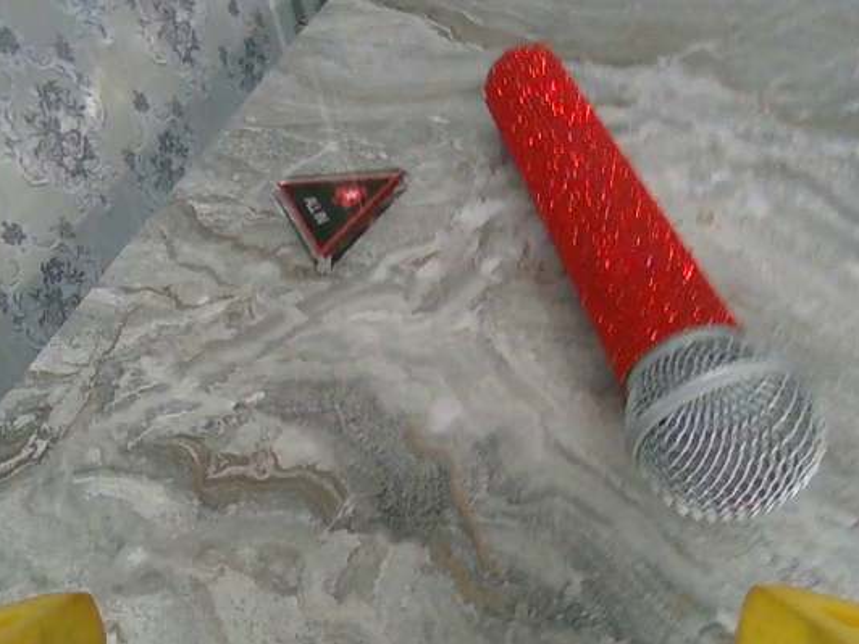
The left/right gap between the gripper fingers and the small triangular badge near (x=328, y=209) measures 0.040m to the left.
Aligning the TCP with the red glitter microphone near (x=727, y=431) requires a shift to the right.
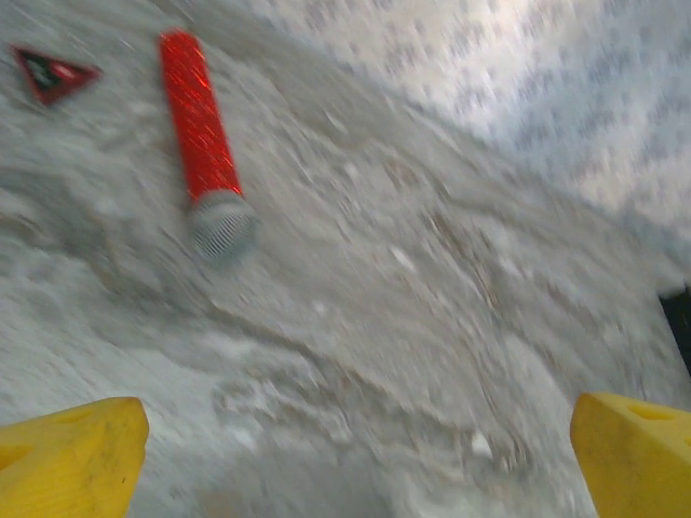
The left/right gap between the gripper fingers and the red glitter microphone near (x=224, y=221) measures 0.091m to the left.
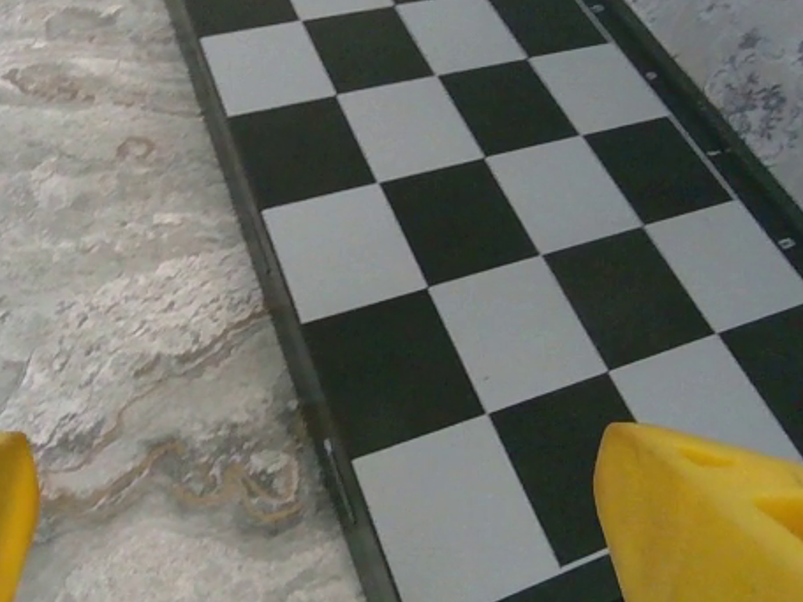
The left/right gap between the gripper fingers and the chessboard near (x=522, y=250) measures 0.066m to the right.
